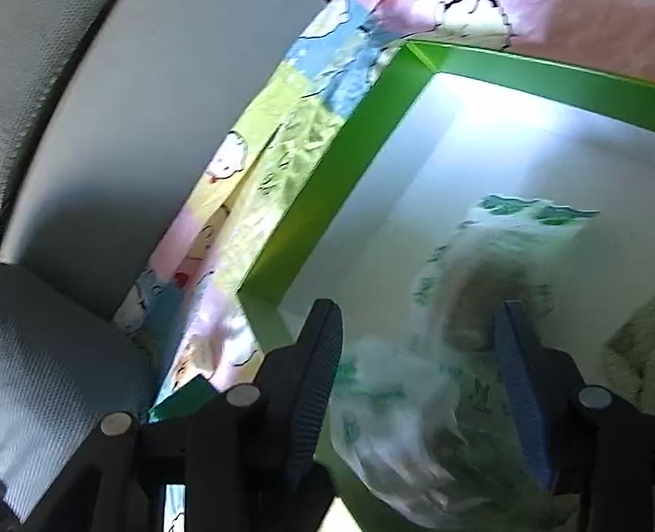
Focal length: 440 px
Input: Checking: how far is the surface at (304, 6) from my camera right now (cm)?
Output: About 51 cm.
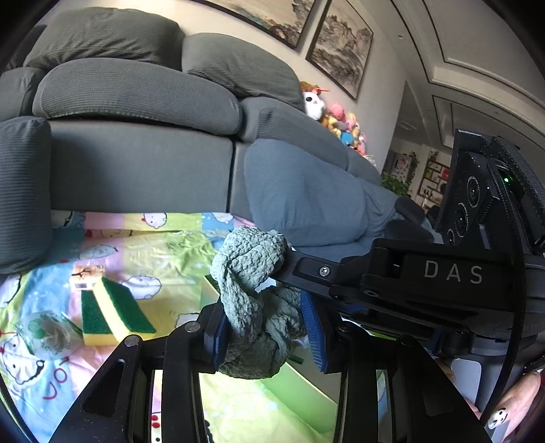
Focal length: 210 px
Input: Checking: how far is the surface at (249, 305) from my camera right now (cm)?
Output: About 9 cm.
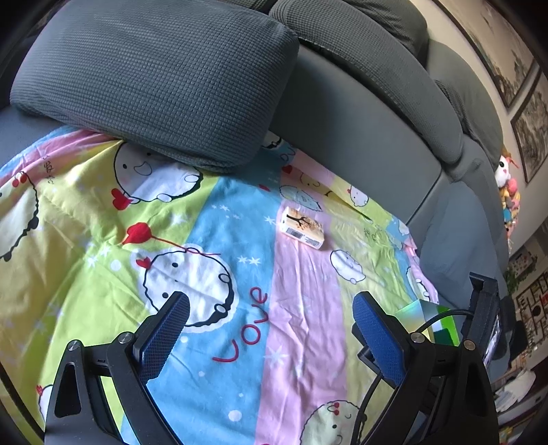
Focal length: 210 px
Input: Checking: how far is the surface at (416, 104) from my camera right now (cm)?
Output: About 37 cm.
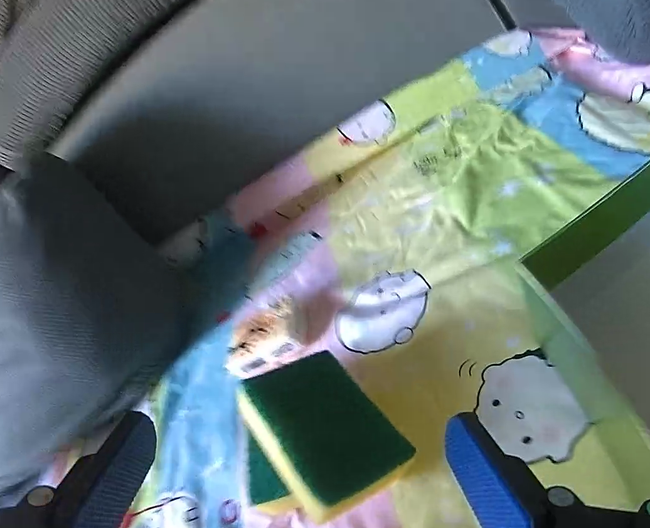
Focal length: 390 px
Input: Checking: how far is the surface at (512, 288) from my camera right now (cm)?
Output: About 22 cm.
